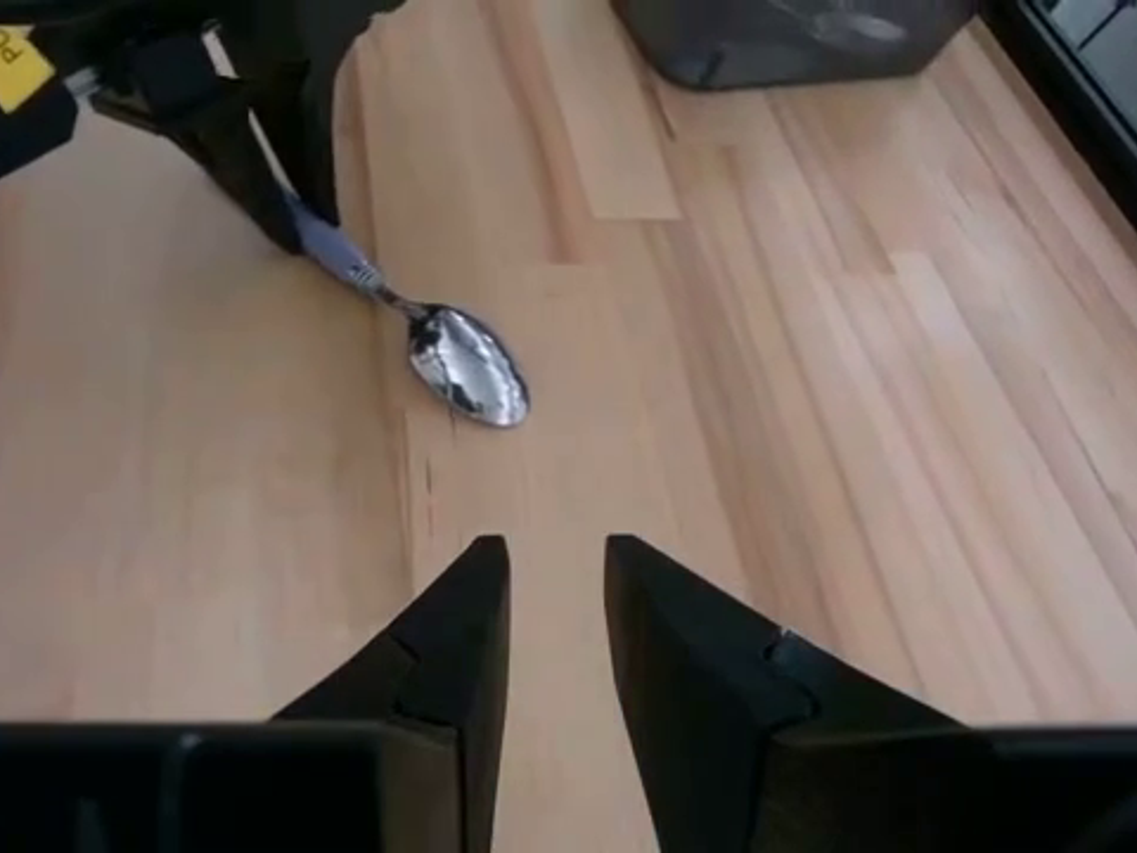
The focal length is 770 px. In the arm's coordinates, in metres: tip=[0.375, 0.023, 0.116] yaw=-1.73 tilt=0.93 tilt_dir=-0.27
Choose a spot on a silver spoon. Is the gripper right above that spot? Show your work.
Silver spoon: at (460, 356)
Spot straight below the gripper: (459, 736)
Offset right in the image ≈ -0.006 m
Offset up in the image ≈ 0.124 m
Image right, in the arm's axes = (cos(yaw), sin(yaw)) = (cos(-1.73), sin(-1.73)) = (-0.159, -0.987)
Image up, in the arm's axes = (-sin(yaw), cos(yaw)) = (0.987, -0.159)
Move = offset right × image right + offset up × image up = -0.006 × (-0.159, -0.987) + 0.124 × (0.987, -0.159) = (0.123, -0.014) m
Goal = tip + move = (0.375, 0.023) + (0.123, -0.014) = (0.498, 0.009) m
Length of the move = √(0.123² + (-0.014)²) = 0.124 m
Lined up (within 0.02 m)? 0.124 ≥ 0.02, so no
